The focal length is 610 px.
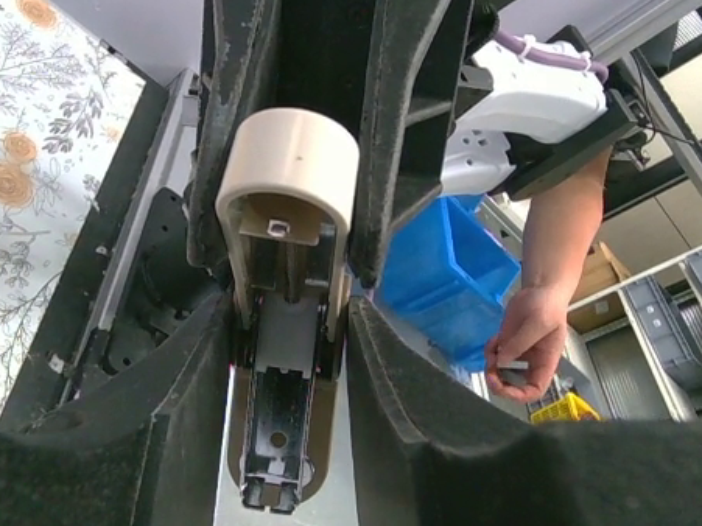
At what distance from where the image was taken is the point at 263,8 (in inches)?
4.84

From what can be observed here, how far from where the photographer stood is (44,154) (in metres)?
0.469

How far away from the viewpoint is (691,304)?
4039 mm

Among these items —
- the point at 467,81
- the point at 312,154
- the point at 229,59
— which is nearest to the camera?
the point at 312,154

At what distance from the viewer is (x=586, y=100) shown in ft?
1.450

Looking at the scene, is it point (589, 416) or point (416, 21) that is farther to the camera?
point (589, 416)

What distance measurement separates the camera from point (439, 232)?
77.6 cm

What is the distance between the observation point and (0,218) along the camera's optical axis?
41.2 cm

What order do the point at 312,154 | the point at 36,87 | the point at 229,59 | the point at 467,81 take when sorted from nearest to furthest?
1. the point at 312,154
2. the point at 229,59
3. the point at 467,81
4. the point at 36,87

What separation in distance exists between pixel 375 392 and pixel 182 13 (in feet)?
2.180

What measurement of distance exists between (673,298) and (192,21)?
416.9 cm

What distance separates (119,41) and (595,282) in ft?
14.350

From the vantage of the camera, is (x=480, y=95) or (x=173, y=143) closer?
(x=480, y=95)

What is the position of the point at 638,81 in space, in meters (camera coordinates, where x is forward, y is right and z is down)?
(0.794, 0.370, -0.234)

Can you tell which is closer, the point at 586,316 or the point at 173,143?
the point at 173,143

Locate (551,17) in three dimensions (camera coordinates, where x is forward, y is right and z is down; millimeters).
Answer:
(676, 223, -273)

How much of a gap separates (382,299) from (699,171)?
0.497 meters

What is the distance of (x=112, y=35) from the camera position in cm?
65.6

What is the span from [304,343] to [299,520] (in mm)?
427

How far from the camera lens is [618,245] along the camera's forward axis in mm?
5105

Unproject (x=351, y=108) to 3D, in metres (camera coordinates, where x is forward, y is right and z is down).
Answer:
(0.172, 0.000, -0.044)

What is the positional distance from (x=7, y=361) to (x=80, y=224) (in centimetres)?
13.5

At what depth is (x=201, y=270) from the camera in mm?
460
